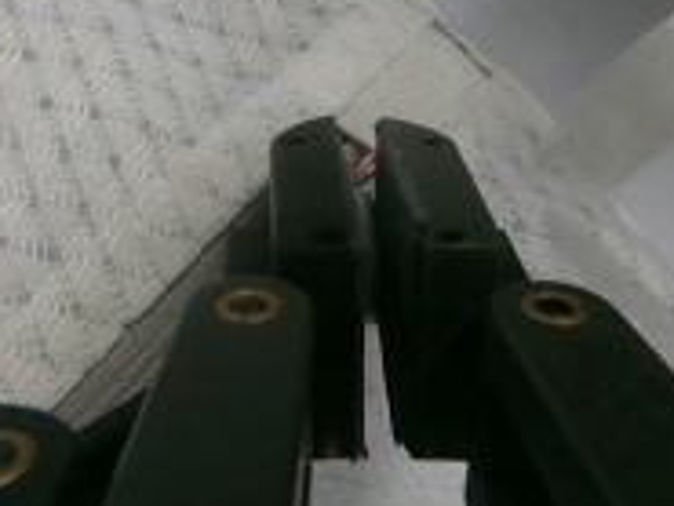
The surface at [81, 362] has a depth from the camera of 4.2 inches.
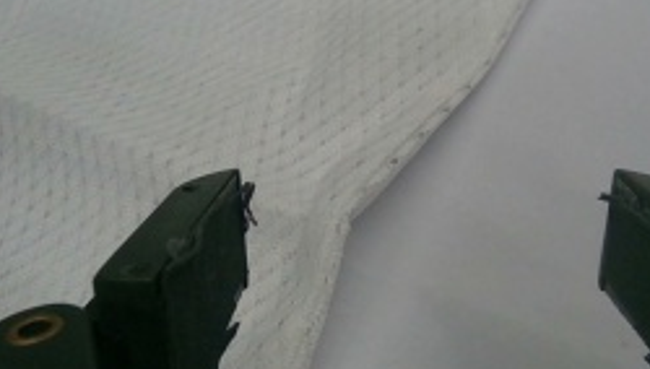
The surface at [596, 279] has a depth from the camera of 5.9 inches.
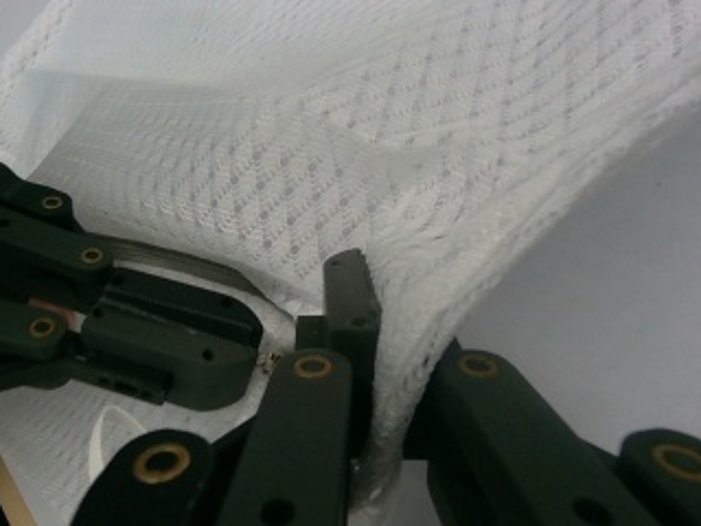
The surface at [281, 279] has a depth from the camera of 5.5 inches.
